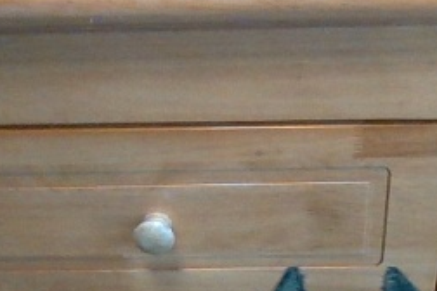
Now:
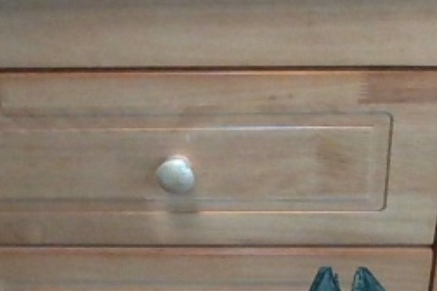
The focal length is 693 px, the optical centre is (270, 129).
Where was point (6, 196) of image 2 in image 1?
out of view
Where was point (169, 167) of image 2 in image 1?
[147, 228]
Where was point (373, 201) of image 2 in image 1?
[369, 256]
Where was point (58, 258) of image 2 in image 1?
out of view
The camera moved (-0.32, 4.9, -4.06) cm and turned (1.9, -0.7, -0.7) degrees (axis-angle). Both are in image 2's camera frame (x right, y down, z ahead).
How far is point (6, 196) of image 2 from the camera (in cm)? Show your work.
Same point in image 1: out of view, so can't triangulate
Depth by eye ~ 50.2 cm
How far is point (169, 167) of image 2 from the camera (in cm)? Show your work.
Same point in image 1: (147, 228)
Lens distortion: small
Without the rotation = (147, 228) rotated by (-1.9, 0.7, 0.7) degrees = (154, 250)
Shift in y = 250 - 167 = 83 px
Pixels from centre = 250 - 129 = 121 px
Depth = (focal length * move down - pixels from centre * move ahead) / shift = (693 * 4.9 - 121 * (-4.06)) / 83 = (3395.7 - (-491.26)) / 83 = 3886.96 / 83 = 46.8 cm
